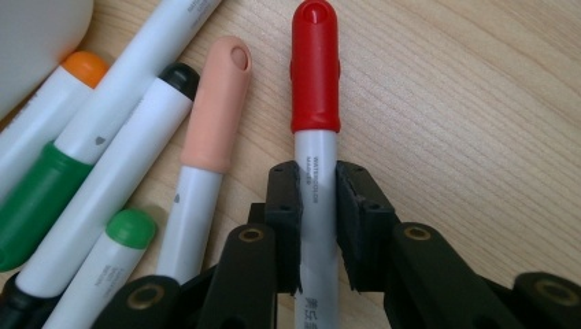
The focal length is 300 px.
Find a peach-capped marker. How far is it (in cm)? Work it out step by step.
Pixel: (218, 103)
Endpoints: (181, 153), (229, 165)
Span in the image = √((229 − 181)² + (165 − 153)²) = 49 px
Physical span ≈ 1.6 cm
Distance = focal length × physical span / span in the image = 300 × 1.6 / 49 = 9.8 cm
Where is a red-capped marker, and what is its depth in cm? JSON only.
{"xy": [315, 69], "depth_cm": 8.3}
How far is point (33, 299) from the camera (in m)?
0.095
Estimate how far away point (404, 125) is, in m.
0.114
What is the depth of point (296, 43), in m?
0.085
